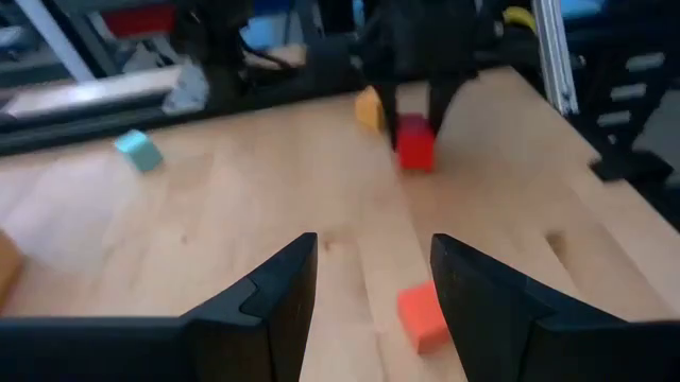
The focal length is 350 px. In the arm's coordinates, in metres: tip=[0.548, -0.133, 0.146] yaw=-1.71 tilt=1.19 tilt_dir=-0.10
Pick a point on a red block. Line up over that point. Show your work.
Red block: pixel (414, 132)
Where the gripper would land: below the image
Error right in the image ≈ 0.045 m
Error up in the image ≈ 0.198 m
Image right, in the arm's axes = (cos(yaw), sin(yaw)) = (cos(-1.71), sin(-1.71)) = (-0.139, -0.990)
Image up, in the arm's axes = (-sin(yaw), cos(yaw)) = (0.990, -0.139)
Move = error right × image right + error up × image up = 0.045 × (-0.139, -0.990) + 0.198 × (0.990, -0.139) = (0.190, -0.072) m
Target = tip + move = (0.548, -0.133) + (0.190, -0.072) = (0.738, -0.205) m
Distance to move = √(0.190² + (-0.072)²) = 0.203 m
Lined up already (within 0.02 m)? 0.203 ≥ 0.02, so no
